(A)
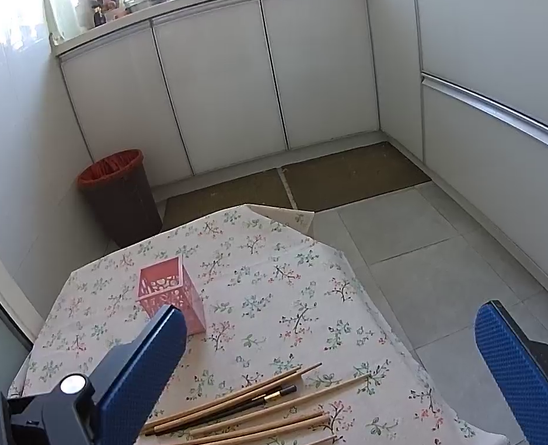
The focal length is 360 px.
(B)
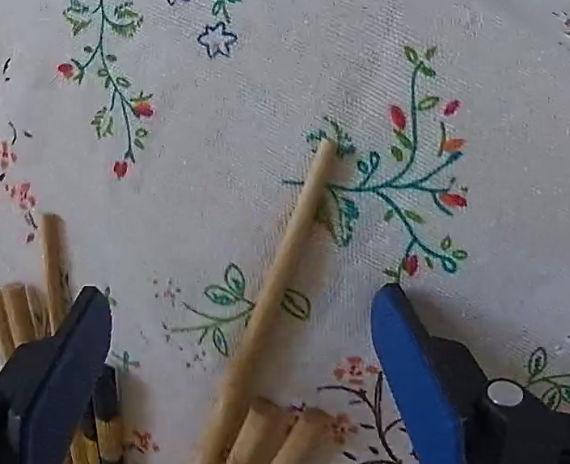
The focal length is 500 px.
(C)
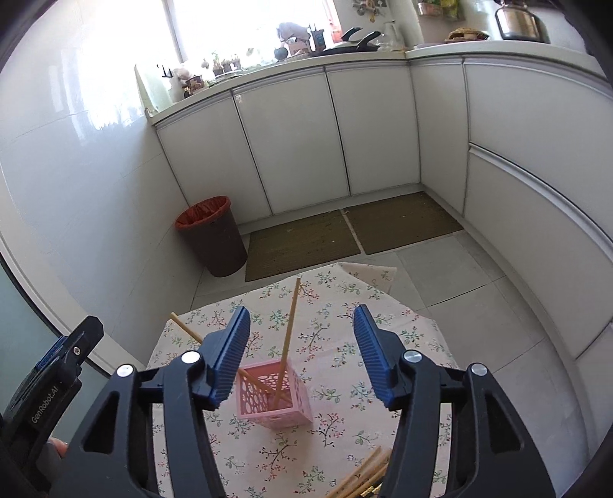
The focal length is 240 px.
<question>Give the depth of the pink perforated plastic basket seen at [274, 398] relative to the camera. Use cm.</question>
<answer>28 centimetres.</answer>
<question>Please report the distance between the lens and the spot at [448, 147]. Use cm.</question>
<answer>76 centimetres.</answer>
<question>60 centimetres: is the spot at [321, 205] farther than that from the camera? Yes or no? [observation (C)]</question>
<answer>Yes.</answer>
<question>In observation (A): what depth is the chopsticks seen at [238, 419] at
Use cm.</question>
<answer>40 centimetres.</answer>
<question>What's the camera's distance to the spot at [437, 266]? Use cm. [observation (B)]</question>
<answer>12 centimetres.</answer>
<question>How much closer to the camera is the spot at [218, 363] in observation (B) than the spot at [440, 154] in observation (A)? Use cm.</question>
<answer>87 centimetres.</answer>
